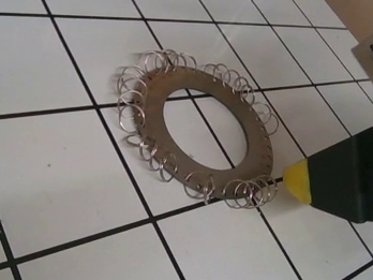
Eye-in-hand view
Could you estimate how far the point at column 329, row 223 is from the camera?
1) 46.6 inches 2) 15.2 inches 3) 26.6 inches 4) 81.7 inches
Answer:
2
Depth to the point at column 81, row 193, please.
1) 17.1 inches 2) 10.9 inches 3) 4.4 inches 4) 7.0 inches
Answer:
2
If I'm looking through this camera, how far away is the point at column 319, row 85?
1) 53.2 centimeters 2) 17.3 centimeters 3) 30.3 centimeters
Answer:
1
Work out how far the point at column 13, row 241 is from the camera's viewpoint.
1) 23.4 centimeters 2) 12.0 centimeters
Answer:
1
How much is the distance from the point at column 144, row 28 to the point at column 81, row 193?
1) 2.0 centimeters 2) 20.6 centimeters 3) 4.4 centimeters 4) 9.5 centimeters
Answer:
2
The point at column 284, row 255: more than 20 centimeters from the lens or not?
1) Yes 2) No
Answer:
1
